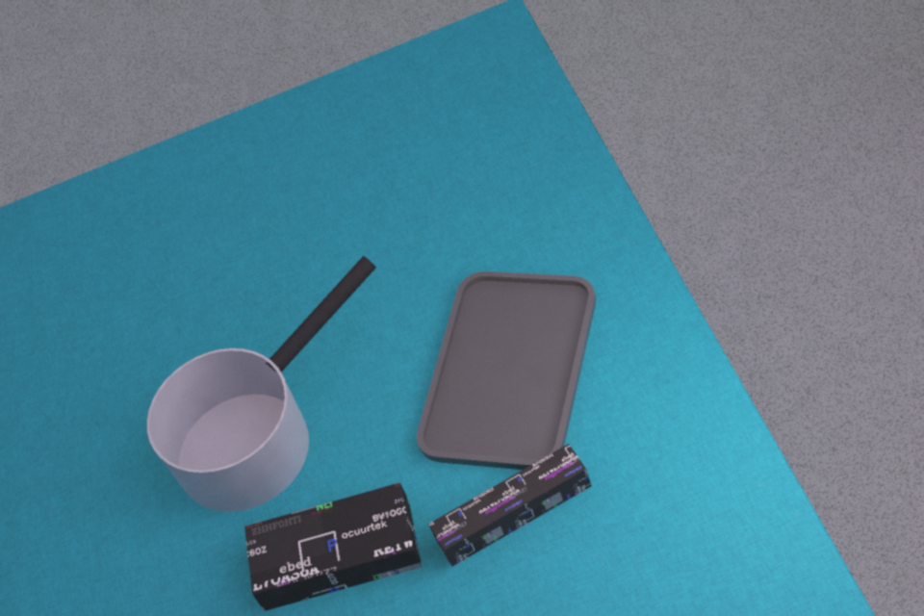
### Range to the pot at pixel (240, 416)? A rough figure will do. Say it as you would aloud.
One hundred ninety-nine centimetres

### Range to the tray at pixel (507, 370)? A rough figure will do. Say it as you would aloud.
One hundred ninety-five centimetres

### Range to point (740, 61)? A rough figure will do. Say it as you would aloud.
Three hundred eleven centimetres

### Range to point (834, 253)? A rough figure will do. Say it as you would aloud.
Two hundred eighty centimetres

